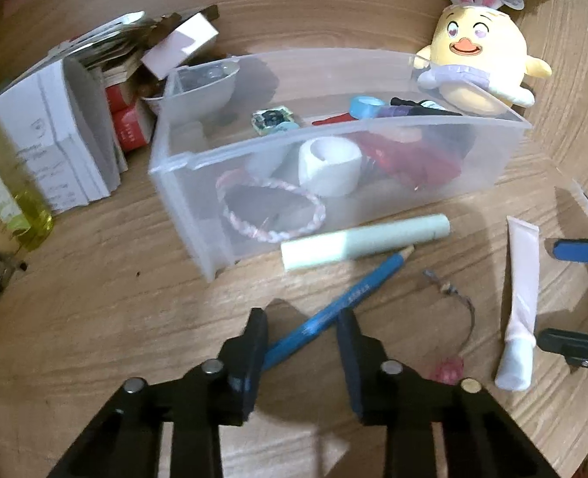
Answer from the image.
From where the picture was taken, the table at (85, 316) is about 12.8 centimeters away.
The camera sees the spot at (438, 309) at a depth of 12.9 centimeters.
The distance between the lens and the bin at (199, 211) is 10.6 centimeters.
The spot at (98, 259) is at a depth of 15.5 centimeters.
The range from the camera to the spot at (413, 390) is 6.3 centimeters.
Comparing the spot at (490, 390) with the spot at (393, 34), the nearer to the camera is the spot at (490, 390).
